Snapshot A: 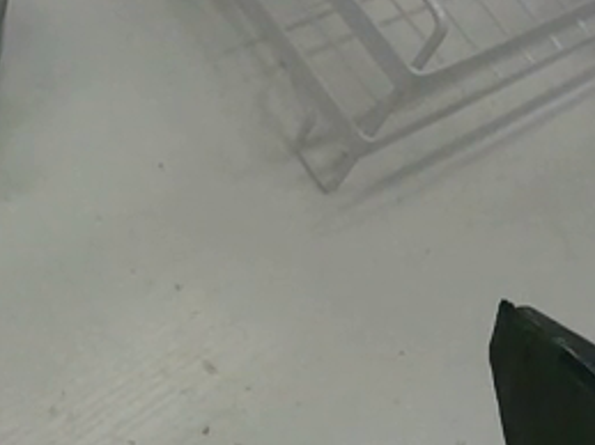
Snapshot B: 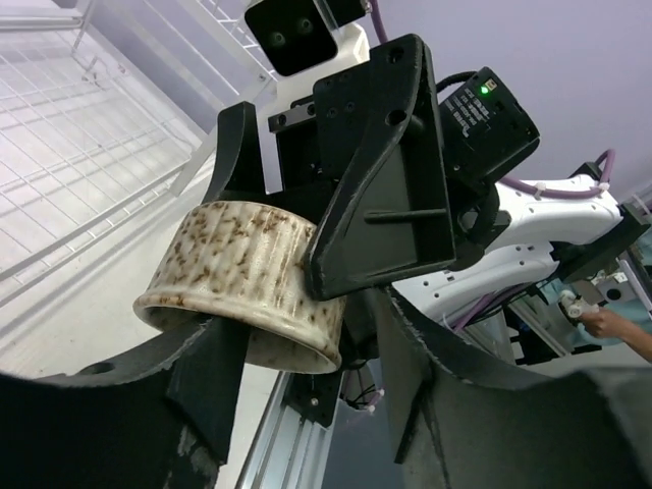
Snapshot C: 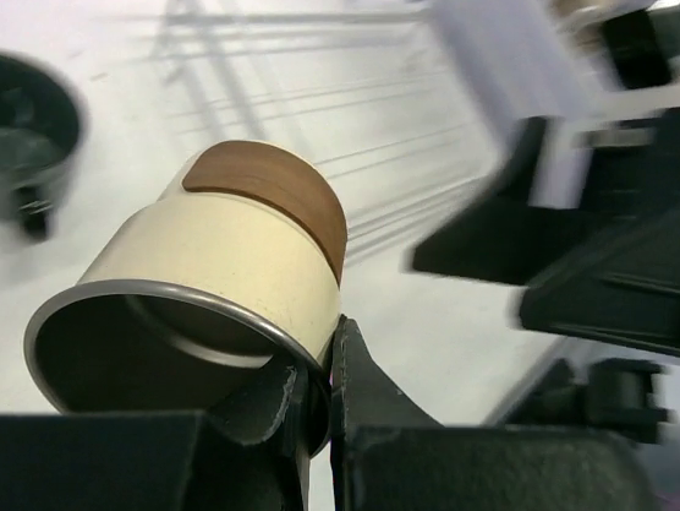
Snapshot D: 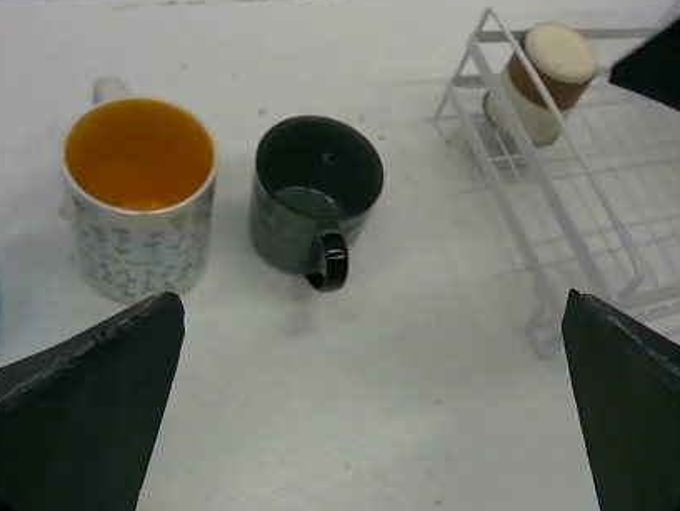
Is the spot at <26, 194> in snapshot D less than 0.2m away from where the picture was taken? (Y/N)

N.

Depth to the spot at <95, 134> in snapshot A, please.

0.444m.

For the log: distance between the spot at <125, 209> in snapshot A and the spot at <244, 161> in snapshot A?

0.070m.

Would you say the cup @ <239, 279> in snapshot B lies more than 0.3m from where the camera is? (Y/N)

N.

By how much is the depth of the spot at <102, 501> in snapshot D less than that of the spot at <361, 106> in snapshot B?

0.077m.

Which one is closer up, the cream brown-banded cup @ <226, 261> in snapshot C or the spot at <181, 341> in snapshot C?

The cream brown-banded cup @ <226, 261> in snapshot C.

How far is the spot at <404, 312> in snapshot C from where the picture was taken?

0.541m.

